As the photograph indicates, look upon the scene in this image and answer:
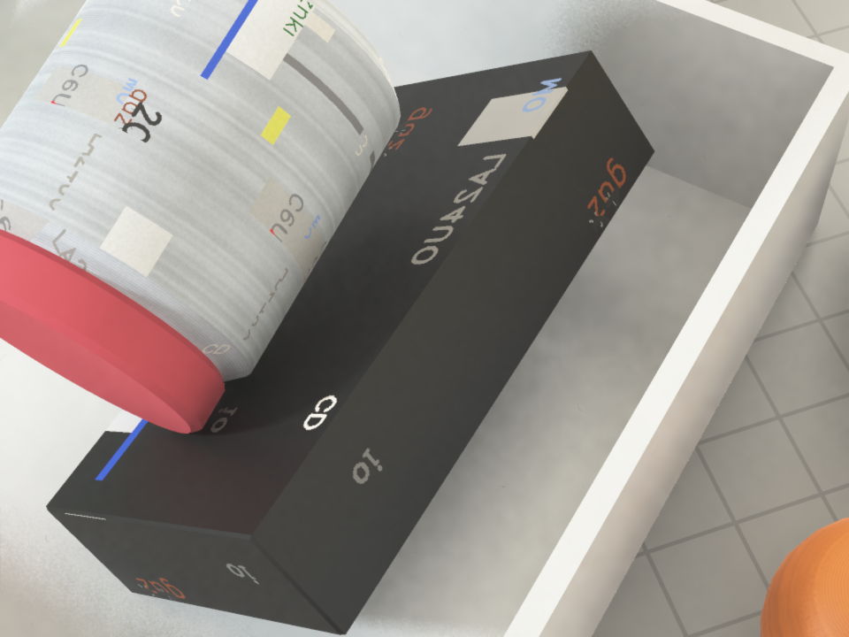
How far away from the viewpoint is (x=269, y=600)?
0.376m

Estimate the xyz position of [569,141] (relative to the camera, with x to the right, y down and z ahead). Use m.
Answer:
(0.039, -0.048, 0.424)

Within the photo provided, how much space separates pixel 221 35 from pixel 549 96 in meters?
0.101

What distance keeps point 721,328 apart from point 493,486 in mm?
85

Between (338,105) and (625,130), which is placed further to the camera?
(625,130)

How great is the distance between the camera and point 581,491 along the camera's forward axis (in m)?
0.449

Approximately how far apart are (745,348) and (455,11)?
0.468 ft

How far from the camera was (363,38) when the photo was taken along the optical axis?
0.384m

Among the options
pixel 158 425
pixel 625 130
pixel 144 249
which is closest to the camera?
pixel 144 249

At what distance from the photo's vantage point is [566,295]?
0.487m

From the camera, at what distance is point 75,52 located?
37.2cm

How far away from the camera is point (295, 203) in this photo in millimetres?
374

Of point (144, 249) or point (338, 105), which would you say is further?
point (338, 105)

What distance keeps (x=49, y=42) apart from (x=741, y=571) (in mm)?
299

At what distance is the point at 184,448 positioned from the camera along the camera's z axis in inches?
15.62

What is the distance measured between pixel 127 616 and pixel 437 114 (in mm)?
166

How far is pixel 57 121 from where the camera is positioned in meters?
0.362

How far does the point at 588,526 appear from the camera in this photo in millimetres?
363

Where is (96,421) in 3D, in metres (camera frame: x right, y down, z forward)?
(-0.097, 0.030, 0.466)

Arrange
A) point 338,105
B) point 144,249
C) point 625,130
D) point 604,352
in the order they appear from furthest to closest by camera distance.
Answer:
point 604,352 > point 625,130 > point 338,105 > point 144,249

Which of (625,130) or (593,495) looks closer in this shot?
(593,495)

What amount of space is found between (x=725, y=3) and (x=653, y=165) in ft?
0.277

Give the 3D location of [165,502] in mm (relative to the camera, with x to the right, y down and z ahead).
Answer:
(-63, 45, 382)
